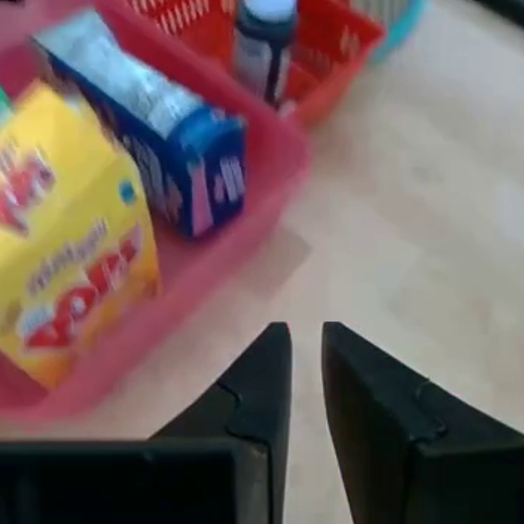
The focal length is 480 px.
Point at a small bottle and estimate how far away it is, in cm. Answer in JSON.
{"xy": [265, 20], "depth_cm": 25.5}
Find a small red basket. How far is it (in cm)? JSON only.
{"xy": [189, 12], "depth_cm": 35.6}
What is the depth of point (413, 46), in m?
0.397
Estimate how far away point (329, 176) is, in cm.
32.1
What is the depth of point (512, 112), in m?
0.373
